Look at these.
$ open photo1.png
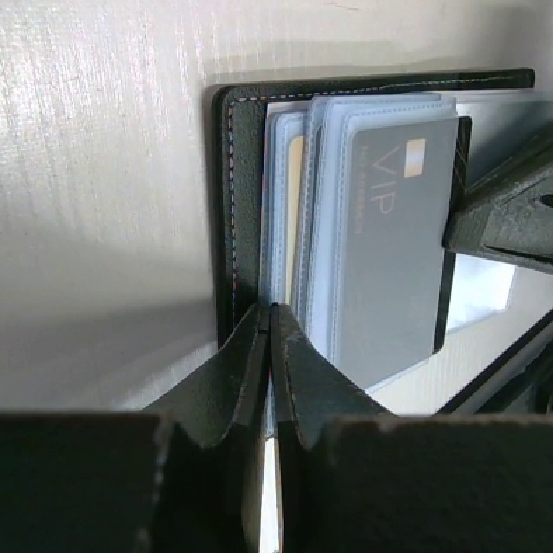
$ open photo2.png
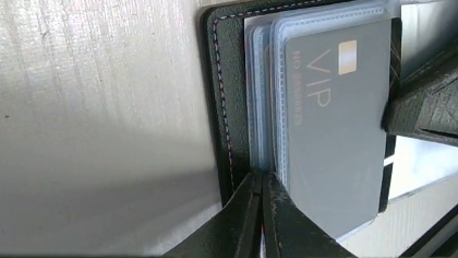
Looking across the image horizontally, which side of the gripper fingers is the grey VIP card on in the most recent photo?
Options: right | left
right

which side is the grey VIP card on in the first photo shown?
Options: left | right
right

